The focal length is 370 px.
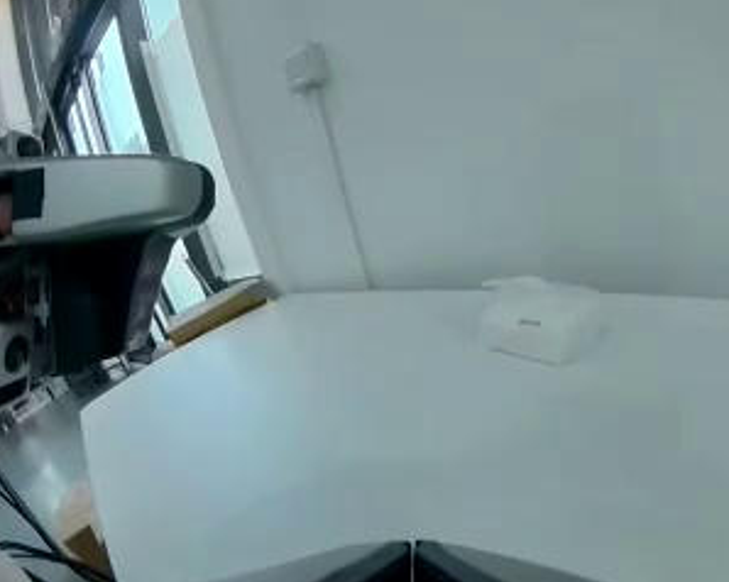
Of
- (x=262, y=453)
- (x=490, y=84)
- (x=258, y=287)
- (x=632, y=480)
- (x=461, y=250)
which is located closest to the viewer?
(x=632, y=480)

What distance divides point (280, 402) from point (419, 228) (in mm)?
451

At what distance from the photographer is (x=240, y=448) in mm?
350

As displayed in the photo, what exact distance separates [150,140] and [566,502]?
2.123 m

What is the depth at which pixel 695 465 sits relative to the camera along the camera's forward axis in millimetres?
159

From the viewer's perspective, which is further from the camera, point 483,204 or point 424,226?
point 424,226

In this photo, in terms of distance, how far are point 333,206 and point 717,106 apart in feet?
2.388

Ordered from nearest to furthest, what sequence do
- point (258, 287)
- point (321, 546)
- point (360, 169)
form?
point (321, 546), point (360, 169), point (258, 287)

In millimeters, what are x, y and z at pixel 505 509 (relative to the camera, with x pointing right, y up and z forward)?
(84, -132, 188)

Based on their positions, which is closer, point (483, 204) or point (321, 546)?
point (321, 546)

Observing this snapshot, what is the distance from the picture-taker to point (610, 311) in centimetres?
39.3

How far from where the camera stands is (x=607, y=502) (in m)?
0.165

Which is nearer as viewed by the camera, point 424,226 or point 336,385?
point 336,385

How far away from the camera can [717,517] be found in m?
0.122

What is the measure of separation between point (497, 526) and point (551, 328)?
194 millimetres

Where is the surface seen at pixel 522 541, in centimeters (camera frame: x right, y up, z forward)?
(8.6, -13.8, 16.2)

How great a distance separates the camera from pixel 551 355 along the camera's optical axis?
31.9 cm

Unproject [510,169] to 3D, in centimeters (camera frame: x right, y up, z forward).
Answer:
(23.3, 20.7, 58.3)

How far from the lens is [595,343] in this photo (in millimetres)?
333

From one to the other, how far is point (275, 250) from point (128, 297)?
87.5 centimetres

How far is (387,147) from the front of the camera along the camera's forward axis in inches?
28.11

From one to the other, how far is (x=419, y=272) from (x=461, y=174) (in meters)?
0.219

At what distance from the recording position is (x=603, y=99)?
455mm
